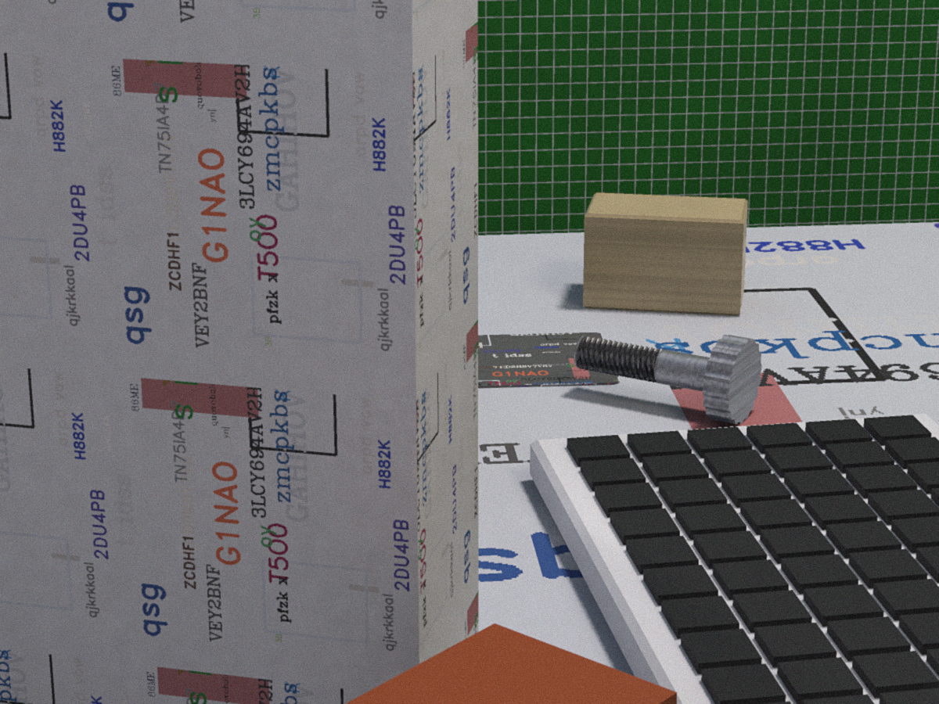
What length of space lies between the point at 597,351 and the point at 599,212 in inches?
4.00

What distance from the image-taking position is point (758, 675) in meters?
0.52

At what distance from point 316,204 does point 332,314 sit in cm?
2.5

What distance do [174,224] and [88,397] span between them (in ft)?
0.16

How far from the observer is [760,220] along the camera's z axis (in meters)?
1.21

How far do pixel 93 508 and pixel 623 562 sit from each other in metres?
0.16

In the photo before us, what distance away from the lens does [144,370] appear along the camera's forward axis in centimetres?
48.5

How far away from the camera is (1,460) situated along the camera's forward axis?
502mm

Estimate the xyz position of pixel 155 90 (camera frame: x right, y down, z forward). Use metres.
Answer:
(-0.067, -0.056, 0.462)

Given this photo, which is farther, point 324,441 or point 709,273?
point 709,273

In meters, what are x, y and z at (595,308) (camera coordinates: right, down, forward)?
(0.048, -0.017, 0.835)

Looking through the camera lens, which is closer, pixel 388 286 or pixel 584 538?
pixel 388 286

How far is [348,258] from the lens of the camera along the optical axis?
46.4cm

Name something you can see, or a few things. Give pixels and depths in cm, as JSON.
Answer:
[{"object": "bolt", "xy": [712, 375], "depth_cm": 70.8}]

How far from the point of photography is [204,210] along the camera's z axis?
0.47 meters

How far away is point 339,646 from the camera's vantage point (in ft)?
1.63

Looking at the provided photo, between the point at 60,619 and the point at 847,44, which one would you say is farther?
the point at 847,44

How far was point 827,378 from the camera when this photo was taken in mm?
762
